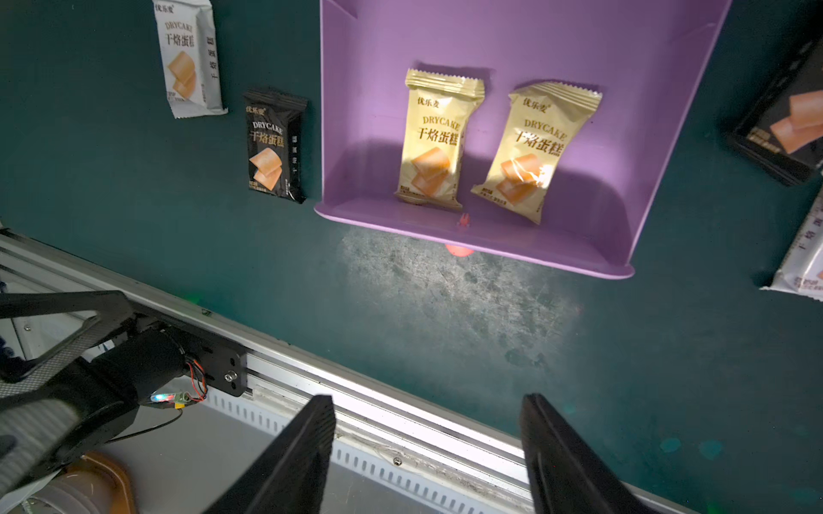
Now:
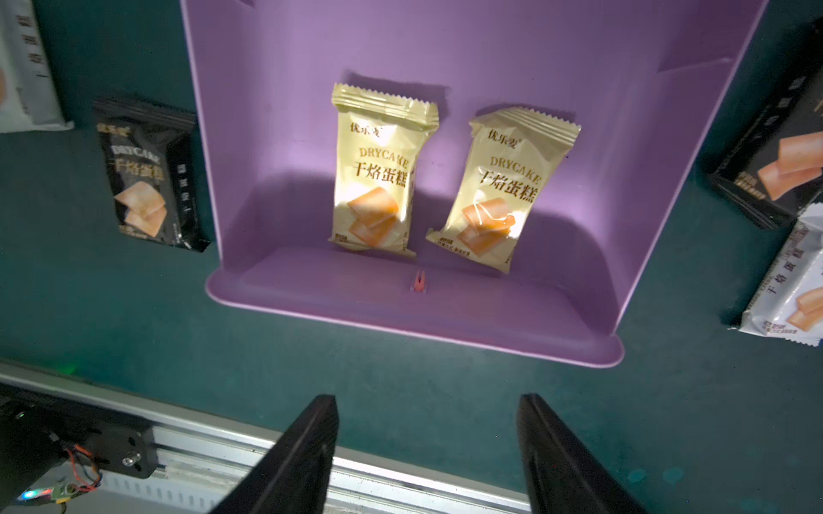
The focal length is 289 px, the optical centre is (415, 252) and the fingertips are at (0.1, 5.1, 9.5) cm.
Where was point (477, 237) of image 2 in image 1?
[513, 189]
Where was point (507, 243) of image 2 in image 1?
[538, 194]
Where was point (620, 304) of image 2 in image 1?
[633, 237]
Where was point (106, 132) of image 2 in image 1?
[251, 112]
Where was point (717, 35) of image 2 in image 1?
[707, 6]
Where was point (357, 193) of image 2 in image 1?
[419, 152]
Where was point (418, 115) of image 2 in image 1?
[468, 90]
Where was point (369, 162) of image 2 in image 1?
[430, 127]
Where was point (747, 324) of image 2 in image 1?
[779, 283]
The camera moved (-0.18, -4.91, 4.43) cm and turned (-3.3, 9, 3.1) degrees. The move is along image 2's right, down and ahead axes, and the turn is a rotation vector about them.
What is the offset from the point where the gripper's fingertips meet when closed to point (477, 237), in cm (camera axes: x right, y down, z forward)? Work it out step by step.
Same point in image 1: (513, 189)
Lens distortion: small
Without the rotation = (513, 189) rotated by (3.3, -9, -3.1) degrees = (462, 170)
Parallax in y = 170 - 237 = -67 px
Pixels from centre = 170 - 252 = -82 px
Depth = (focal length × move down - pixels from centre × move ahead) / parallax = (289 × (-4.91) - (-82) × 4.43) / (-67) = (-1418.99 - (-363.26)) / (-67) = -1055.73 / (-67) = 15.8 cm
Right of the camera = (x - centre x) × depth / focal length = (477 - 415) × 15.8 / 289 = 3.4 cm
Down from the camera = (y - centre y) × depth / focal length = (237 - 252) × 15.8 / 289 = -0.8 cm
Offset = (right, down, depth) - fingertips = (3.4, -0.8, 15.8) - (0.1, 5.1, 9.5) = (3.3, -5.9, 6.3) cm
Is that point where the fingertips would close? no
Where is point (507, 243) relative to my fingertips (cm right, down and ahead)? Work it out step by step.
Same point in image 1: (538, 194)
Lens distortion: small
Without the rotation = (538, 194) rotated by (3.3, -9, -3.1) degrees = (485, 175)
Parallax in y = 175 - 243 = -68 px
Pixels from centre = 175 - 252 = -77 px
Depth = (focal length × move down - pixels from centre × move ahead) / parallax = (289 × (-4.91) - (-77) × 4.43) / (-68) = (-1418.99 - (-341.11)) / (-68) = -1077.88 / (-68) = 15.9 cm
Right of the camera = (x - centre x) × depth / focal length = (507 - 415) × 15.9 / 289 = 5.1 cm
Down from the camera = (y - centre y) × depth / focal length = (243 - 252) × 15.9 / 289 = -0.5 cm
Offset = (right, down, depth) - fingertips = (5.1, -0.5, 15.9) - (0.1, 5.1, 9.5) = (5.0, -5.6, 6.4) cm
Is that point where the fingertips would close? no
